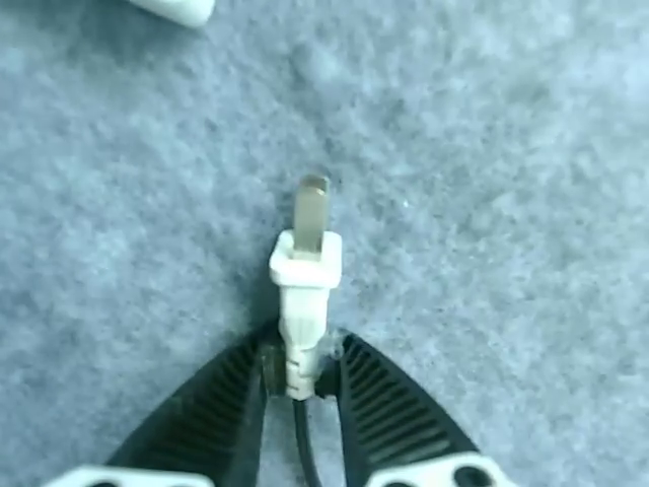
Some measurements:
The distance from the camera to the surface at (217,290) is 4.2 inches.
Between the surface at (124,43) and the surface at (574,247), the one that comes first in depth is the surface at (124,43).
Relative to the camera, the surface at (426,107) sits at a depth of 3.8 inches.
A straight line from the surface at (376,357) to the surface at (426,107) would be 2.3 inches long.
Between the surface at (55,55) and the surface at (376,357), the lens is nearest to the surface at (55,55).
Seen from the camera, the surface at (130,453) lies at a depth of 3.1 inches.
The 3D distance between the surface at (217,290) and the surface at (574,247) comes to 3.4 inches.
